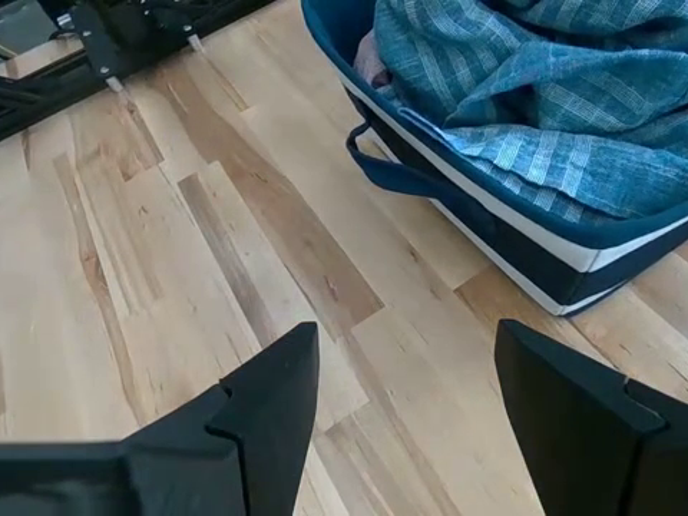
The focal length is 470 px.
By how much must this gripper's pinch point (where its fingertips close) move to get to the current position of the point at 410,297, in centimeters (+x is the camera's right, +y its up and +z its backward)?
(3.1, -0.9, -22.0)

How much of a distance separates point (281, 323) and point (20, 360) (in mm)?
216

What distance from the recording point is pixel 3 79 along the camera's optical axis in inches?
20.87

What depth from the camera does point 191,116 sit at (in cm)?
50.3

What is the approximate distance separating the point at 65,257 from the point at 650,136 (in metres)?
0.46

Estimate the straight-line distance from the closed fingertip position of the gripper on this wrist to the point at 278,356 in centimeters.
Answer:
3.7

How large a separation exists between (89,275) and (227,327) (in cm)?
15.0

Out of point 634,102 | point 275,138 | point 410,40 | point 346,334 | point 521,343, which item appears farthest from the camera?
point 275,138

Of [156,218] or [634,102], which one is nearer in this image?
[634,102]

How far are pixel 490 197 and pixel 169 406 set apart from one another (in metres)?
0.26

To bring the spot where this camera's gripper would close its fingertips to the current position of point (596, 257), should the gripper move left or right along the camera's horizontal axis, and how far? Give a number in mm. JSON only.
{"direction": "right", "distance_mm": 89}

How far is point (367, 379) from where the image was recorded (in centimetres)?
30.4

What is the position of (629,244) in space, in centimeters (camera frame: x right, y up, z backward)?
(11.7, 0.6, -18.3)

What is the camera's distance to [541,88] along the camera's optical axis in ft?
0.78

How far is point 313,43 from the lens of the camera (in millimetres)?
531

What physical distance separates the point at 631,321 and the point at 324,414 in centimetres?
20.3

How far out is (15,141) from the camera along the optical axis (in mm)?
552

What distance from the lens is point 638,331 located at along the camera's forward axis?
0.28 meters

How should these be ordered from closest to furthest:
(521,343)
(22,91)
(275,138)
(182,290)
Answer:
(521,343)
(182,290)
(275,138)
(22,91)

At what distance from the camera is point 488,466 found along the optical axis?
260 mm

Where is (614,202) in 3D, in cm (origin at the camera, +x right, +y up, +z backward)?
(12.5, 2.5, -20.7)

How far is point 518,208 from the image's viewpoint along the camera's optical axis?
7.85 inches

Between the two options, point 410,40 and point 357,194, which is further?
point 357,194

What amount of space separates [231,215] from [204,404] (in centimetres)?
35.8

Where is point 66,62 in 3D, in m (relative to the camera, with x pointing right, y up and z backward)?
(-0.341, 0.241, -0.587)

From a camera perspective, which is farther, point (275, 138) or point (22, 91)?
point (22, 91)

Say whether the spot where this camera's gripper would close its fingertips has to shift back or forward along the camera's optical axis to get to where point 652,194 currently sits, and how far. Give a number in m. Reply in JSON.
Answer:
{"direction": "forward", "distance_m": 0.092}
